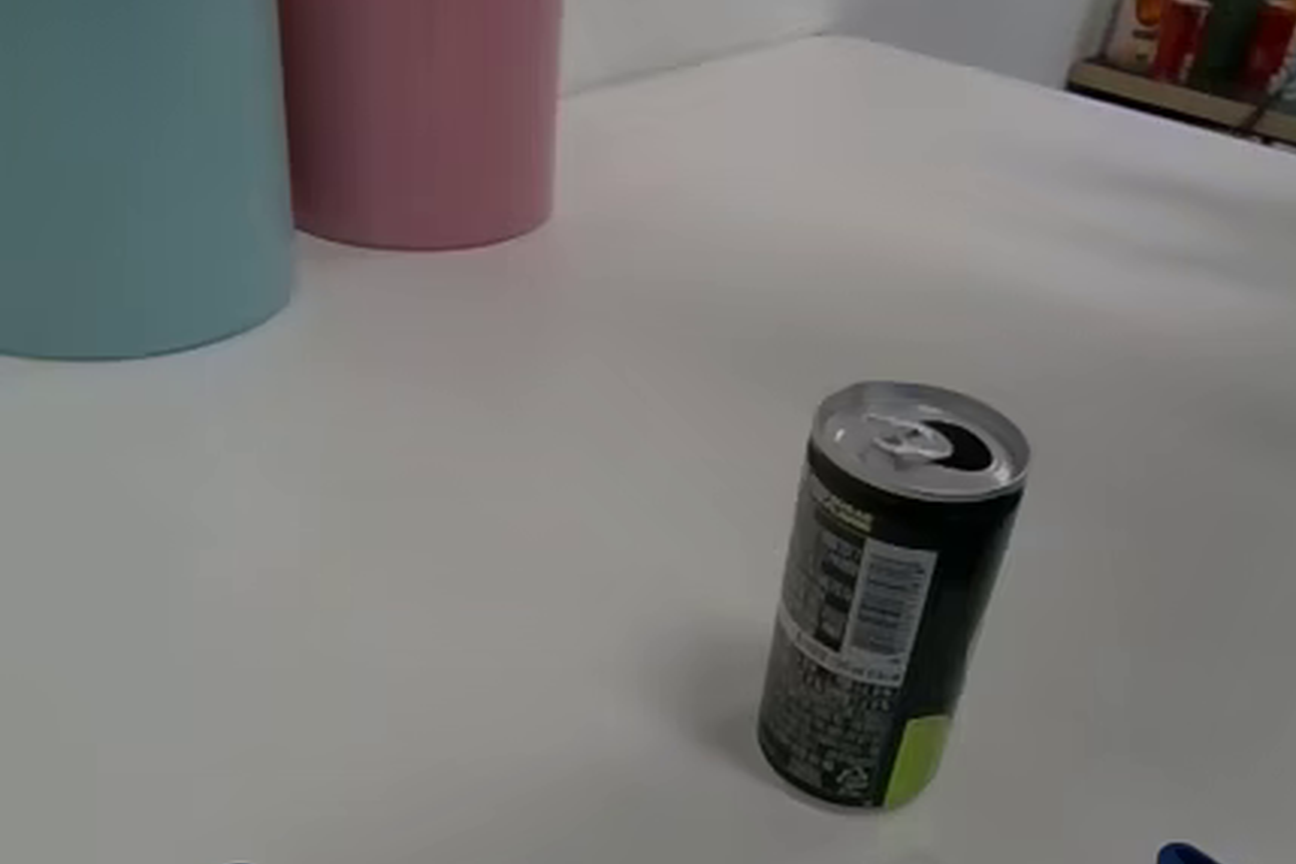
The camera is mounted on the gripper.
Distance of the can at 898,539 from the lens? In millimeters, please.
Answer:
268 millimeters
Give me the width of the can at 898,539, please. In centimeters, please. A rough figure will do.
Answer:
5 centimeters
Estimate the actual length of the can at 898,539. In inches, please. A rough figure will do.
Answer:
4 inches
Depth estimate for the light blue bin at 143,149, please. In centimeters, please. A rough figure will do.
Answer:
43 centimeters
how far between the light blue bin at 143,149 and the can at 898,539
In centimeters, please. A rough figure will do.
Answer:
34 centimeters
